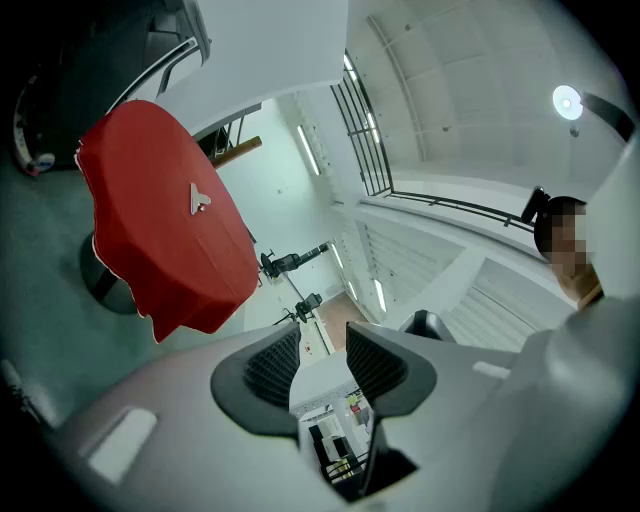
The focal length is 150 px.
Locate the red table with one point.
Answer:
[150,261]

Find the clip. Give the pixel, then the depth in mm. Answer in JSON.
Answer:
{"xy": [199, 199], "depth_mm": 485}

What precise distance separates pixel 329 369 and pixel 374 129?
4.12m

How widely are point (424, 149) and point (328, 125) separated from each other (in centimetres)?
333.3

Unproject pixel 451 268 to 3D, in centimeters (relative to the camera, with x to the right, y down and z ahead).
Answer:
(103.8, 13.3, 99.0)

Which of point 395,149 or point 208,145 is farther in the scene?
point 395,149

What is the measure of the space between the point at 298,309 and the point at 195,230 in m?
4.12

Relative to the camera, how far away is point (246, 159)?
9.923 ft

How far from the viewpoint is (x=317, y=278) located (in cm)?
569.4

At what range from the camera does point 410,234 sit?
6.254 feet

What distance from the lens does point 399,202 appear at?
7.357ft

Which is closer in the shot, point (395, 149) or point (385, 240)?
point (385, 240)

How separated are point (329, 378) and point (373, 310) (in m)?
4.99

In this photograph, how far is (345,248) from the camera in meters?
5.10

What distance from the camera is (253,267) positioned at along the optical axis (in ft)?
2.74

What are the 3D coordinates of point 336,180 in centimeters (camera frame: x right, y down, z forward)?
(32.7, -160.1, 317.8)

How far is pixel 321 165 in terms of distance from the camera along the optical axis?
3497mm

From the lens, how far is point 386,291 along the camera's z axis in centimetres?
398.4

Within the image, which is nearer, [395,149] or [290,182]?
[290,182]
